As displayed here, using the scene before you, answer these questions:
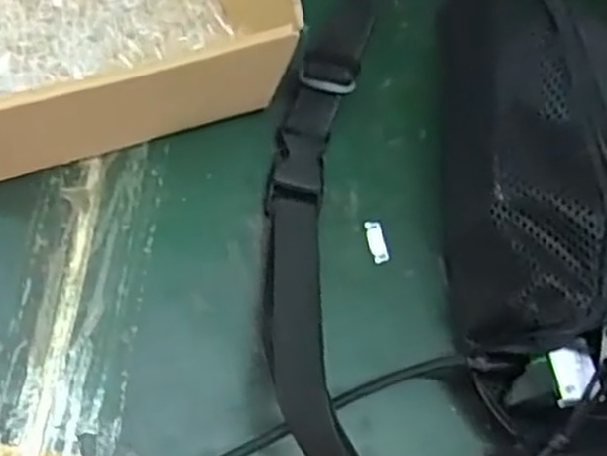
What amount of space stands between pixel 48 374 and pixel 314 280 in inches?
5.89

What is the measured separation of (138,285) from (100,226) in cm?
3.8

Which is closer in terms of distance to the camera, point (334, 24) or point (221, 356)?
point (221, 356)

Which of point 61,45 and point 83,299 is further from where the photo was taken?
point 61,45

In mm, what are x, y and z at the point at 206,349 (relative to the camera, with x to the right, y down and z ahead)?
(-50, 63, 369)

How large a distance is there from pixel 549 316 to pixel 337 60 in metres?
0.178

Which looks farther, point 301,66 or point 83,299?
point 301,66

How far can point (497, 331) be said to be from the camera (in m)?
0.379

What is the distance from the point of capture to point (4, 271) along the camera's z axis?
35.2 centimetres

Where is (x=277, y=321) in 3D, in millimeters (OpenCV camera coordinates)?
(-14, 49, 381)

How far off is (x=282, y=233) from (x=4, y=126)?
15.6 centimetres

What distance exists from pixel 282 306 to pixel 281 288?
1.0 centimetres

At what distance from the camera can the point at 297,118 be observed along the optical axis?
42.6 cm

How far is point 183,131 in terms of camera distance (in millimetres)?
411

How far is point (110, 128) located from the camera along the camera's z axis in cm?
37.2

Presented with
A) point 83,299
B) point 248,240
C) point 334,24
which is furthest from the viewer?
point 334,24

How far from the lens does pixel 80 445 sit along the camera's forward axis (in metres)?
0.331

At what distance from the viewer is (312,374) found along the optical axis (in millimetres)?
369

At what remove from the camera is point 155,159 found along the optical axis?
1.320 ft

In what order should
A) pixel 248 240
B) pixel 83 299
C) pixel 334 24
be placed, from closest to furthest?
pixel 83 299
pixel 248 240
pixel 334 24

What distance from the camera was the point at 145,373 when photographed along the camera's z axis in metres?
0.355

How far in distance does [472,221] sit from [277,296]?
11.8 cm

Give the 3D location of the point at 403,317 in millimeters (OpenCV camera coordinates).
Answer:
(52, 49, 403)
